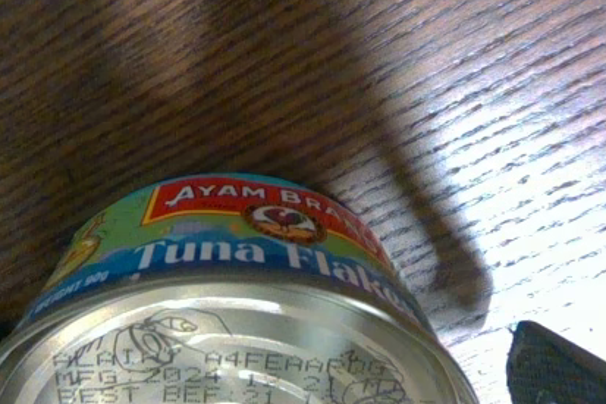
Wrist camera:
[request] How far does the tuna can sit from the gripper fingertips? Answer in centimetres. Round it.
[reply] 4 cm
